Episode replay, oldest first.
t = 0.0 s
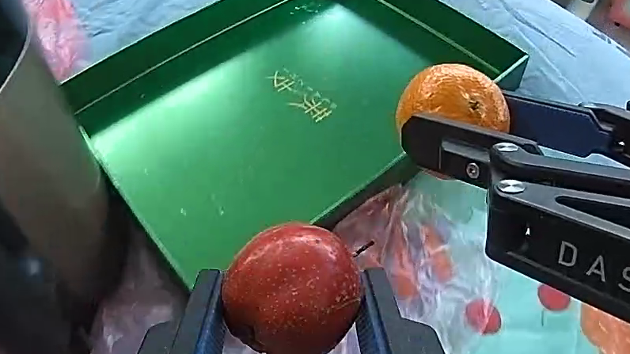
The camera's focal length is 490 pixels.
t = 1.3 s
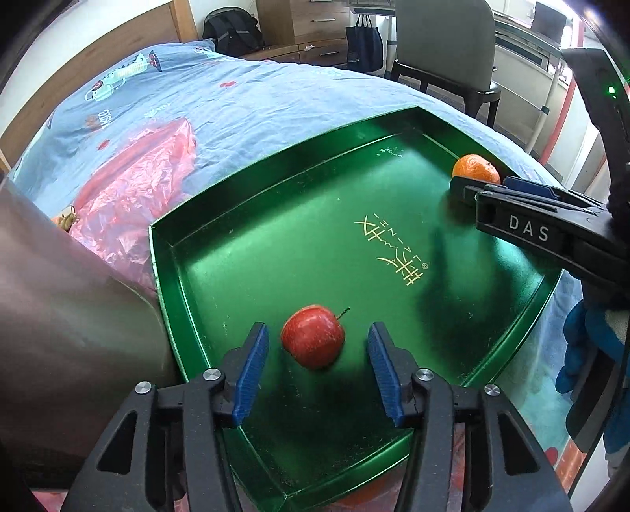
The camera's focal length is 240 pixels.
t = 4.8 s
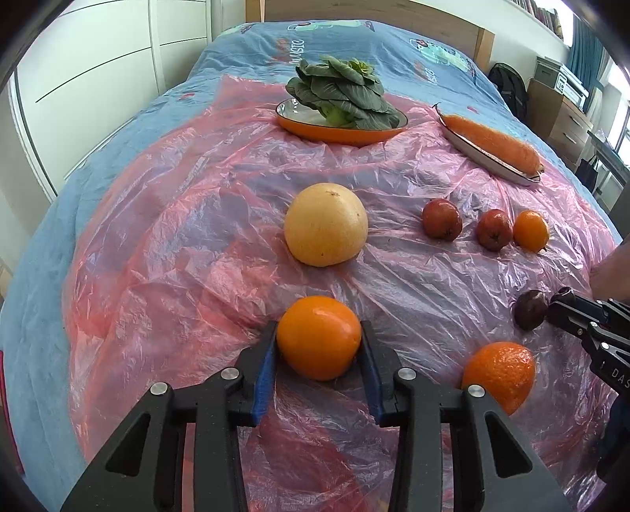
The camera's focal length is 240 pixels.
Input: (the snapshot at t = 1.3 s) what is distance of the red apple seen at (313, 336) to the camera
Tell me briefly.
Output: Maybe 11.7 cm.
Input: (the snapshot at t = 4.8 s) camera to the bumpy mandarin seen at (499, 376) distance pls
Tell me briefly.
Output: Roughly 8.0 cm from the viewpoint.
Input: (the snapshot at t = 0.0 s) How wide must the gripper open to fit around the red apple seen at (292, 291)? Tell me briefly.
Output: I'd put it at 3.1 cm.
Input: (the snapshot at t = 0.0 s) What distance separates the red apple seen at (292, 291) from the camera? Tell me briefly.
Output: Around 10.0 cm.
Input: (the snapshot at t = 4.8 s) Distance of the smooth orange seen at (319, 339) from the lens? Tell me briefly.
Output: I'd estimate 9.3 cm.
